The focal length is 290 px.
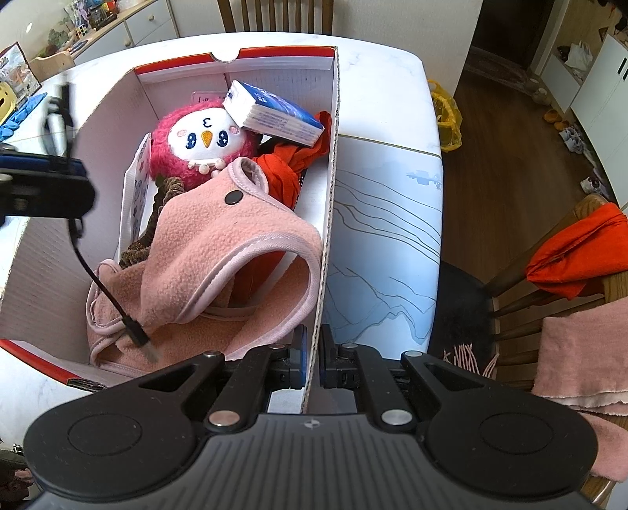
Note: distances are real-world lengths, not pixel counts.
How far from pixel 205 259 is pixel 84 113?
0.52 m

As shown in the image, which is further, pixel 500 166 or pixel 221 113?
pixel 500 166

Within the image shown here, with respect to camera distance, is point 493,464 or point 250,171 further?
point 250,171

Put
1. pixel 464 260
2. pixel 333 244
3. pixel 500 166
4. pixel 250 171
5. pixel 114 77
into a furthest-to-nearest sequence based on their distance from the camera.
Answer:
pixel 500 166 → pixel 464 260 → pixel 114 77 → pixel 333 244 → pixel 250 171

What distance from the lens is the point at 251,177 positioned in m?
0.21

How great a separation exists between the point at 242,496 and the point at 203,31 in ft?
4.88

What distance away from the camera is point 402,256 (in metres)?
0.23

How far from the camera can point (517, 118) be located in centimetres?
142.9

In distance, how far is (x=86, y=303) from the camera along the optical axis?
0.622ft

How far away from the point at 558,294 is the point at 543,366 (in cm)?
11.0

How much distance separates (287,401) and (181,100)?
29.0 centimetres

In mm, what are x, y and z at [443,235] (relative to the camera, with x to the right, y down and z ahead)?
(502, -100, 1047)

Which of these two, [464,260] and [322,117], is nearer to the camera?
[322,117]

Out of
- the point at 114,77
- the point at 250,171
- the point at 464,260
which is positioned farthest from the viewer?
the point at 464,260

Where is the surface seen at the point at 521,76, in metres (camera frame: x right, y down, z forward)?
(1.792, -1.590, 1.652)

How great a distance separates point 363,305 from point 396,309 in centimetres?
2.6

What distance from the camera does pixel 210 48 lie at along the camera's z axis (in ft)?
1.33

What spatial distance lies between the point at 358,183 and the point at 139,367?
243 mm

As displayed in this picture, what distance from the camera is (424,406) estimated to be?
0.211 feet

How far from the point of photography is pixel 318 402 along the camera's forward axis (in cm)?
18.5

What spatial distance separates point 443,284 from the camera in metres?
0.56

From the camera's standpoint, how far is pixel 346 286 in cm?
22.5

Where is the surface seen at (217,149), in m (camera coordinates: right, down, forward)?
(-0.072, -0.085, 0.202)
